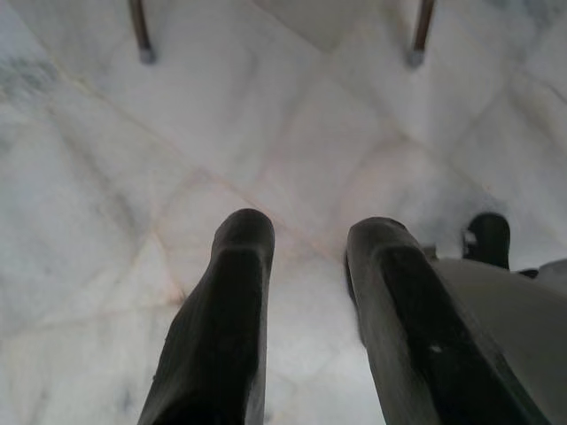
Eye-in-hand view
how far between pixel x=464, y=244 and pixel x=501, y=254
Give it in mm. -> 56 mm
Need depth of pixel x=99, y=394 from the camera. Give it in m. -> 0.644 m
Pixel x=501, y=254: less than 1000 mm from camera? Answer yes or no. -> yes
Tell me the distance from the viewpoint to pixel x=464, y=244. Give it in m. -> 0.600 m
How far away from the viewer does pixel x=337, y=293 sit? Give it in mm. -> 613 mm
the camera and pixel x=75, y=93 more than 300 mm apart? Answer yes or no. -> yes
